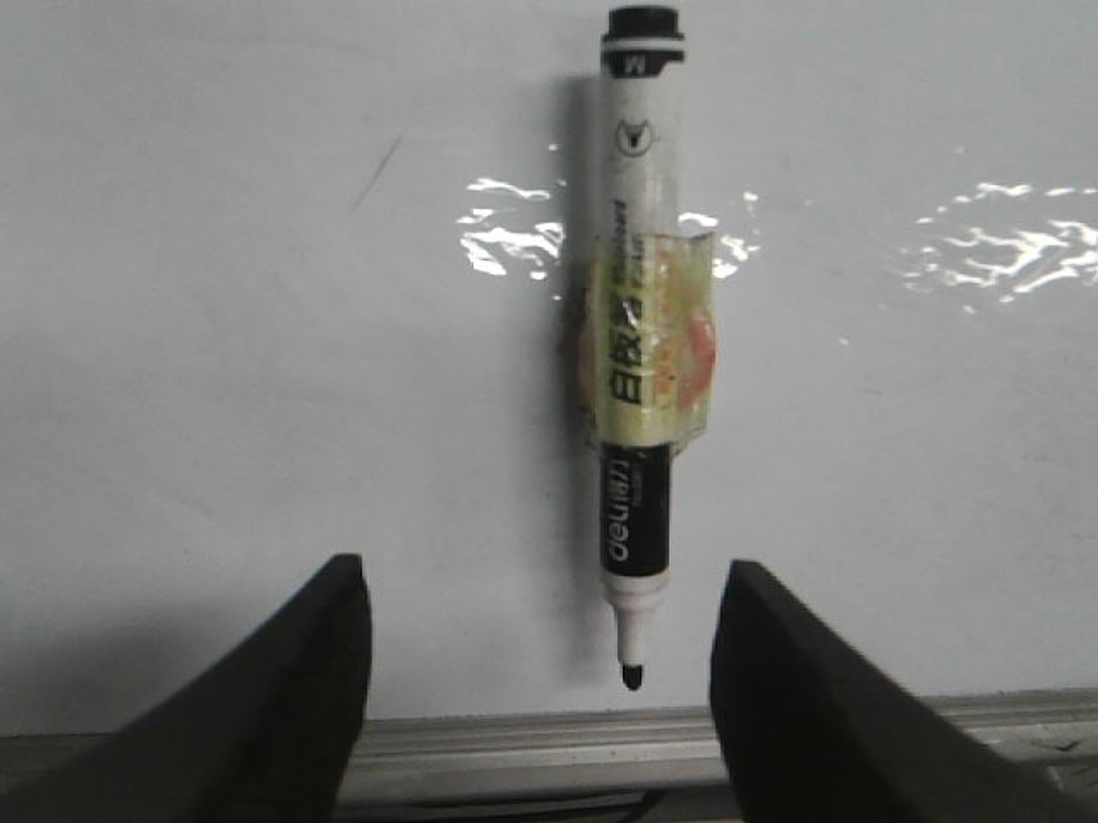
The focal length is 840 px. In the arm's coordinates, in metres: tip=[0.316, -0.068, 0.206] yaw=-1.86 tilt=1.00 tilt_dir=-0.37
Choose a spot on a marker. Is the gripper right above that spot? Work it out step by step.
Marker: pixel (642, 43)
Going straight down, the gripper lands at: (475, 778)
Offset right in the picture: about 0.011 m
Offset up in the picture: about 0.095 m
Picture right, in the arm's axes = (cos(yaw), sin(yaw)) = (cos(-1.86), sin(-1.86)) = (-0.285, -0.958)
Picture up, in the arm's axes = (-sin(yaw), cos(yaw)) = (0.958, -0.285)
Move = offset right * picture right + offset up * picture up = 0.011 * (-0.285, -0.958) + 0.095 * (0.958, -0.285) = (0.088, -0.038) m
Goal = tip + move = (0.316, -0.068) + (0.088, -0.038) = (0.404, -0.106) m
Distance to move = sqrt(0.088^2 + (-0.038)^2) = 0.096 m
Lined up (within 0.02 m)? 0.096 >= 0.02, so no
